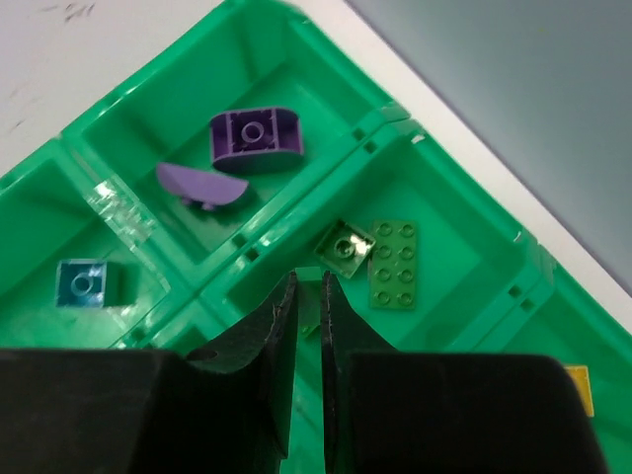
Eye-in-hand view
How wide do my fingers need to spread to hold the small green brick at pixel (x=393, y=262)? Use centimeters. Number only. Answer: 3.3
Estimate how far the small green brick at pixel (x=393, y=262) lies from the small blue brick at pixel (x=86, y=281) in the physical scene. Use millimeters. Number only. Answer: 210
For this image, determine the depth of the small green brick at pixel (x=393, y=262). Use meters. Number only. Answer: 0.274
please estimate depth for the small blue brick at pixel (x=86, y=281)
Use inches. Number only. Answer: 10.2
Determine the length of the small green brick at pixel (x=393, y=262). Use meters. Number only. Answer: 0.062
